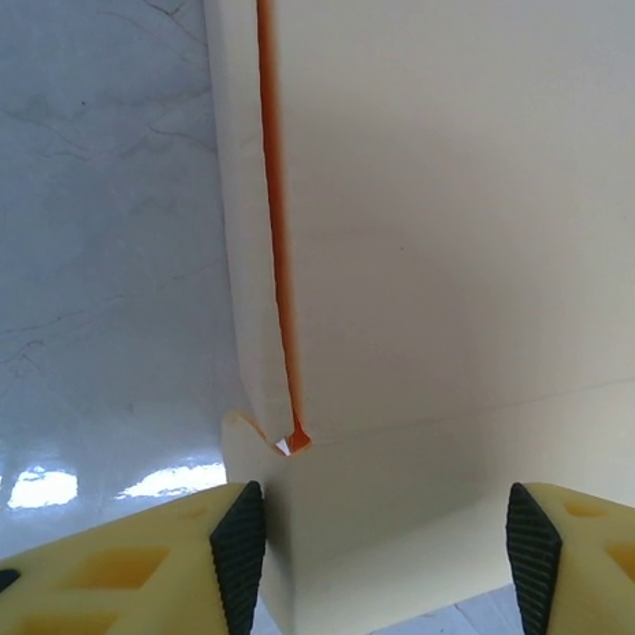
Prompt: Operator check: the box @ <498, 225> left or right of TCP?
A) right B) left
Response: A)

Prompt: From the tips of the fingers, how far forward along the approach axis is the box @ <498, 225>?
A) 27 millimetres B) 54 millimetres C) 13 millimetres
Response: B)

Prompt: What's the vertical misalignment between the gripper heading and the box @ <498, 225>, seen in the wrist cam?
A) down by 34 millimetres B) up by 34 millimetres
Response: B)

